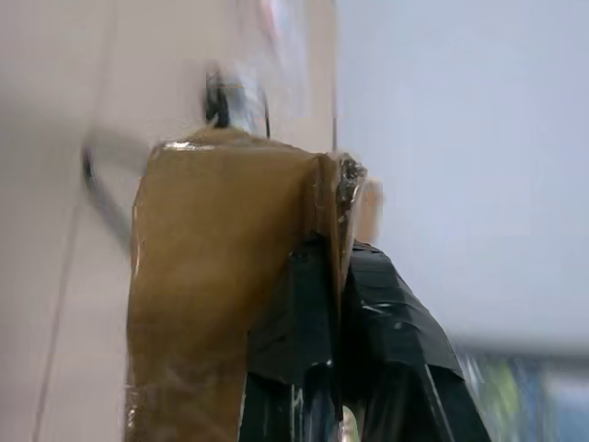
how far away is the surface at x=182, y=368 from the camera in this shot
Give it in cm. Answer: Roughly 9.6 centimeters
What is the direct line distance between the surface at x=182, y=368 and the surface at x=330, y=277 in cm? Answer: Roughly 5.3 centimeters
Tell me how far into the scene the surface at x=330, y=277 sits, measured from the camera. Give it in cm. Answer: Roughly 6.9 centimeters
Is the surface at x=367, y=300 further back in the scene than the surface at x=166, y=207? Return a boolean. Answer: False
